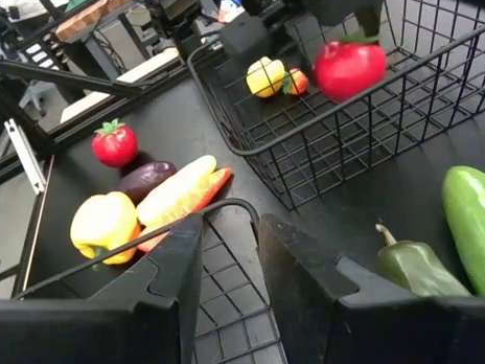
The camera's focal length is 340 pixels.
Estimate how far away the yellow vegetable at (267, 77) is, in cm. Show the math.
Actual size ≈ 4.8 cm
Edges: (248, 73), (281, 81)
Apparent size = √((281 - 248)² + (81 - 73)²) = 34 px
Depth = focal length · actual size / apparent size = 340 · 4.8 / 34 = 48.0 cm
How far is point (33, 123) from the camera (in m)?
0.67
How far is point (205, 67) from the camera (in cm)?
65.4
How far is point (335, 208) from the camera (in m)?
0.34
